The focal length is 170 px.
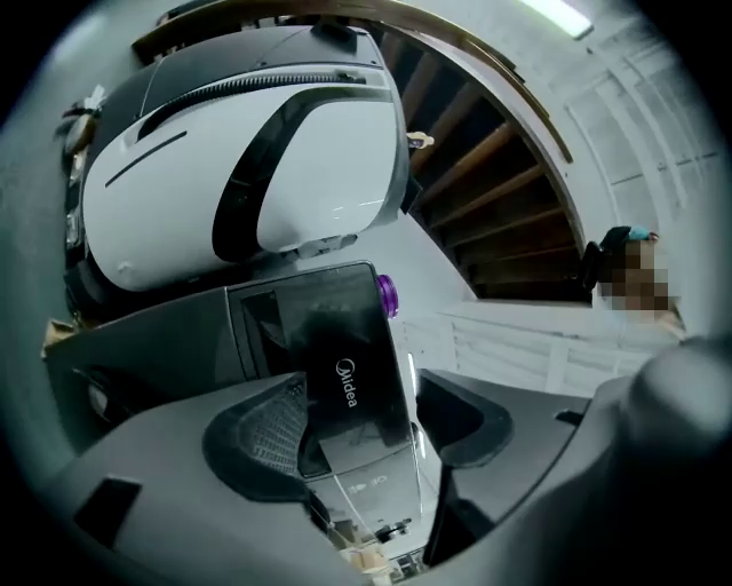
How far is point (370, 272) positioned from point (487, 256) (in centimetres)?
170.0

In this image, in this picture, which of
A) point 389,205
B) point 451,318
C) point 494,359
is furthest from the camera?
point 451,318

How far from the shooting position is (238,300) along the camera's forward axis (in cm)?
12.4

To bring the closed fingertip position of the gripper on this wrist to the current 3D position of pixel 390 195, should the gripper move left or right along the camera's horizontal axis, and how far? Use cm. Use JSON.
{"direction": "right", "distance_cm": 4.9}

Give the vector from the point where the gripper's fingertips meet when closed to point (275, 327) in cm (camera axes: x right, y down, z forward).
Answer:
(-8.2, -2.2, 2.0)

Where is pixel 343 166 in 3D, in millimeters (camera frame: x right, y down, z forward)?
(-43, -240, 294)

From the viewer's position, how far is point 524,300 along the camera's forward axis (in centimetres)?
131.7

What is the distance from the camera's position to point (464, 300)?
75.37 inches

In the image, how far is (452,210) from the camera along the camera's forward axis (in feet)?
4.264

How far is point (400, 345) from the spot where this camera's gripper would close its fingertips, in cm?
457.3

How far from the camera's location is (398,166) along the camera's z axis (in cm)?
33.3

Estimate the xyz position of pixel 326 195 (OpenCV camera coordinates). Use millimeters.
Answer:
(-78, -190, 318)

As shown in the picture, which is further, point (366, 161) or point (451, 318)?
point (451, 318)

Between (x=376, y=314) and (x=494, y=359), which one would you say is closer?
(x=376, y=314)

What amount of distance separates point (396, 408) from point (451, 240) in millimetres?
1786

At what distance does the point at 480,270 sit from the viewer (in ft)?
5.463

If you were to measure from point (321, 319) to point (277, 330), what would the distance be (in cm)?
3.8

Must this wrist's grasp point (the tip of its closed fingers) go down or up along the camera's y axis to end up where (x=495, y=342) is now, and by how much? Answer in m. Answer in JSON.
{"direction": "down", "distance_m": 0.618}

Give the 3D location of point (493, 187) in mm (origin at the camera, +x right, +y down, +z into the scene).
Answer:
(833, -671, 882)

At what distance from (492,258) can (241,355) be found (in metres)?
1.789

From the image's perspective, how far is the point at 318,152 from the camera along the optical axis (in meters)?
0.268

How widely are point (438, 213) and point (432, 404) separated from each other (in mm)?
1719

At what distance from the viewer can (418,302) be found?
5.823 ft

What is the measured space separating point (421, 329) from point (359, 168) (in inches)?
142.95

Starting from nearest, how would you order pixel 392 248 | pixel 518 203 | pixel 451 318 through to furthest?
pixel 518 203 → pixel 392 248 → pixel 451 318

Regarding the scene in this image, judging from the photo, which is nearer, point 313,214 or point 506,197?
point 313,214

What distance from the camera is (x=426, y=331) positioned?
3397 mm
